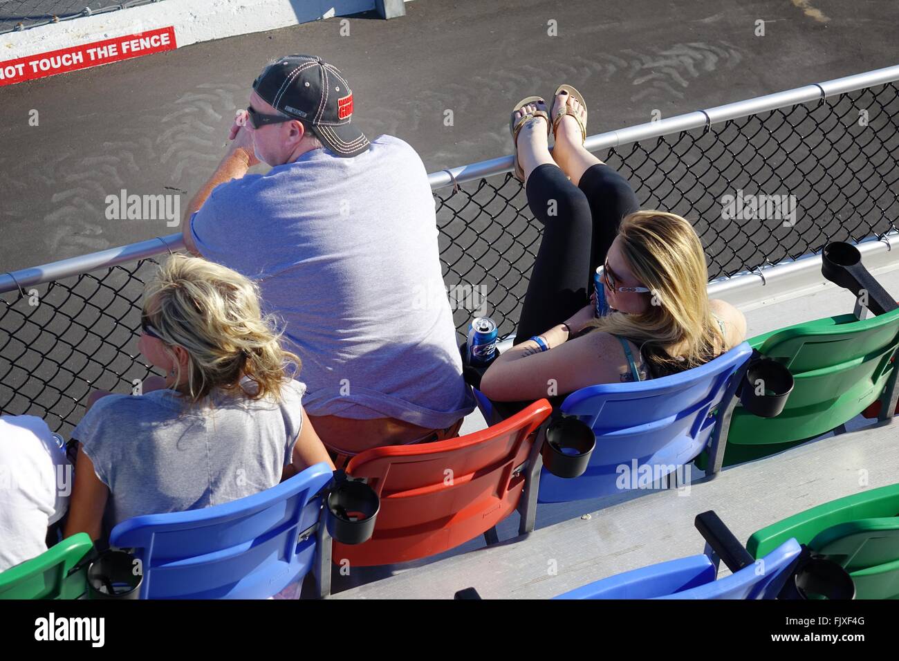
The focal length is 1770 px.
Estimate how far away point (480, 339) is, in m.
6.172
